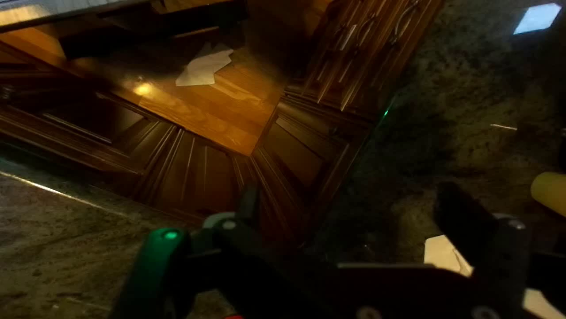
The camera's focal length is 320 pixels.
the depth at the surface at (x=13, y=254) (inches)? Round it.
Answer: 17 inches
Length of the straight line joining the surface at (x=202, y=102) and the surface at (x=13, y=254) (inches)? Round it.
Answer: 39 inches
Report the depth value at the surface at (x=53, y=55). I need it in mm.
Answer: 1212 millimetres
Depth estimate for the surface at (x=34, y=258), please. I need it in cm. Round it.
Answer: 43 centimetres
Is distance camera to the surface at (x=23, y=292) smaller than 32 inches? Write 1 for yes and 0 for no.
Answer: 1
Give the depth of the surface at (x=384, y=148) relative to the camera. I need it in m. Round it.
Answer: 0.52 metres
